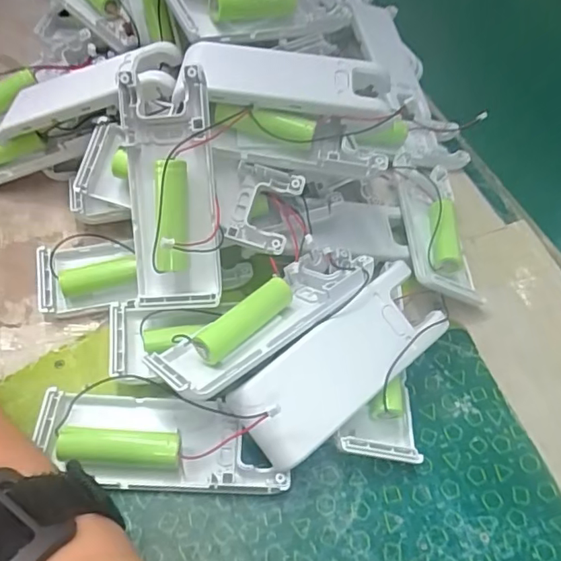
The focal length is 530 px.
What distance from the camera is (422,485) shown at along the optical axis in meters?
0.228

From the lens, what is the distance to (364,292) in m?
0.232

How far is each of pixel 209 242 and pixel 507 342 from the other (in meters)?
0.162

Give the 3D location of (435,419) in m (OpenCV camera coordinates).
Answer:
(0.072, 0.065, 0.246)

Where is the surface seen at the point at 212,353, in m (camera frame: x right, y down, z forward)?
(-0.028, 0.029, 0.213)

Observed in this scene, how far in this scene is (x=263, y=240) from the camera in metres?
0.247

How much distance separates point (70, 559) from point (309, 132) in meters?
0.191

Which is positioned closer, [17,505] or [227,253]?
[17,505]

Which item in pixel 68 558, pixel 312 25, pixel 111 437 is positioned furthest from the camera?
pixel 312 25

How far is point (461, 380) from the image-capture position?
0.257m

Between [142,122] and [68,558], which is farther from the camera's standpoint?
[142,122]

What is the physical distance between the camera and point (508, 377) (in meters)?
0.260

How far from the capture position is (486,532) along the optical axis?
8.57 inches

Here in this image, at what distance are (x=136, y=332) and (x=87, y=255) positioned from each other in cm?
5.9

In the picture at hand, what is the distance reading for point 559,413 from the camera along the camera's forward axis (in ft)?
0.826

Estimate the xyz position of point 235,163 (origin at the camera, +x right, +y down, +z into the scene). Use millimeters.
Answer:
(-22, -56, 251)

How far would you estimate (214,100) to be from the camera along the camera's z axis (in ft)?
0.796

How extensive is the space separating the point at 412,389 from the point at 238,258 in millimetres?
108

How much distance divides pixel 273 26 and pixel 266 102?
0.230 ft

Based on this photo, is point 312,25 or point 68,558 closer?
point 68,558

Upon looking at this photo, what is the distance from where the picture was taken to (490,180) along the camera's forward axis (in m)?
0.350

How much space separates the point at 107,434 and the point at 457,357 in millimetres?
168

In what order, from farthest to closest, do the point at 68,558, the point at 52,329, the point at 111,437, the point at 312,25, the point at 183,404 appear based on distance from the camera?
the point at 312,25 > the point at 52,329 > the point at 183,404 > the point at 111,437 > the point at 68,558
